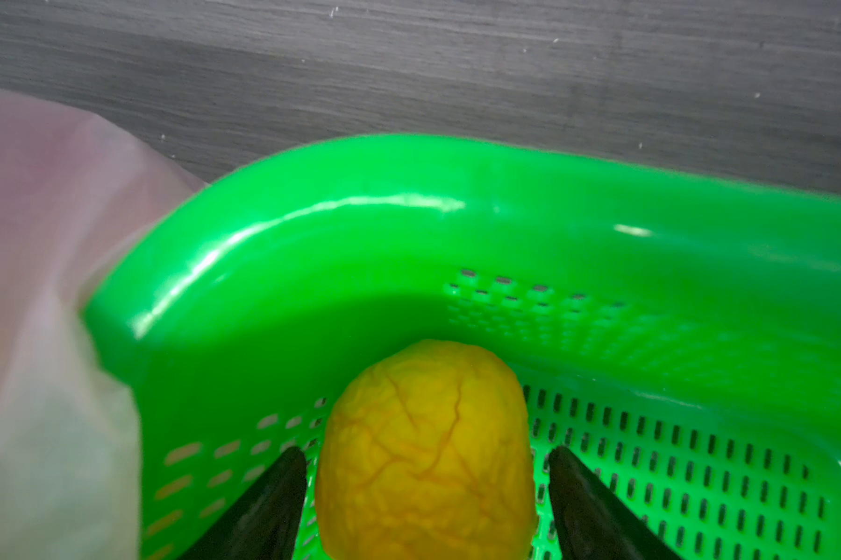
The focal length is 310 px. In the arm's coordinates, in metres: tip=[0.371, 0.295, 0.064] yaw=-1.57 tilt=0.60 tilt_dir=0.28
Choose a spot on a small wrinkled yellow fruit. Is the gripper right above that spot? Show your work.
Small wrinkled yellow fruit: pixel (425, 488)
Where the gripper would land: (424, 462)
Offset right in the picture: about 0.004 m
Offset up in the picture: about 0.002 m
Picture right, in the arm's axes = (cos(yaw), sin(yaw)) = (cos(-1.57), sin(-1.57)) = (0.001, -1.000)
Picture up, in the arm's axes = (-sin(yaw), cos(yaw)) = (1.000, 0.001)
Move = offset right * picture right + offset up * picture up = 0.004 * (0.001, -1.000) + 0.002 * (1.000, 0.001) = (0.002, -0.004) m
Target = tip + move = (0.371, 0.295) + (0.002, -0.004) = (0.373, 0.291) m
Length of the move = sqrt(0.002^2 + (-0.004)^2) = 0.004 m
Lined up (within 0.02 m)? 0.004 < 0.02, so yes
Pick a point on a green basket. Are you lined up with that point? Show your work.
Green basket: pixel (683, 308)
Where the gripper would land: (424, 462)
Offset right in the picture: about 0.052 m
Offset up in the picture: about 0.041 m
Picture right, in the arm's axes = (cos(yaw), sin(yaw)) = (cos(-1.57), sin(-1.57)) = (0.001, -1.000)
Picture up, in the arm's axes = (-sin(yaw), cos(yaw)) = (1.000, 0.001)
Move = offset right * picture right + offset up * picture up = 0.052 * (0.001, -1.000) + 0.041 * (1.000, 0.001) = (0.041, -0.052) m
Target = tip + move = (0.371, 0.295) + (0.041, -0.052) = (0.412, 0.243) m
Length of the move = sqrt(0.041^2 + (-0.052)^2) = 0.066 m
Lined up (within 0.02 m)? 0.066 >= 0.02, so no
